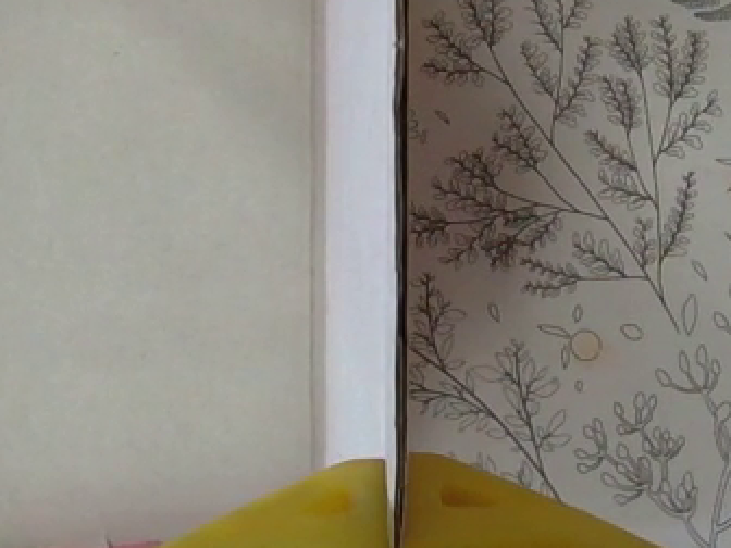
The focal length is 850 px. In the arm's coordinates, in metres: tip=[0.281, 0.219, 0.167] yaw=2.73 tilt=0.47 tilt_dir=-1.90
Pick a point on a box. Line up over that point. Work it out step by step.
Box: pixel (92, 68)
Where the gripper would land: (407, 313)
Error right in the picture ≈ -0.089 m
Error up in the picture ≈ 0.072 m
Picture right, in the arm's axes = (cos(yaw), sin(yaw)) = (cos(2.73), sin(2.73)) = (-0.916, 0.400)
Picture up, in the arm's axes = (-sin(yaw), cos(yaw)) = (-0.400, -0.916)
Move = error right · picture right + error up · picture up = -0.089 · (-0.916, 0.400) + 0.072 · (-0.400, -0.916) = (0.053, -0.102) m
New position = tip + move = (0.281, 0.219) + (0.053, -0.102) = (0.334, 0.117) m
Distance to move = √(0.053² + (-0.102)²) = 0.115 m
Lined up before moving (within 0.02 m)? 0.115 ≥ 0.02, so no
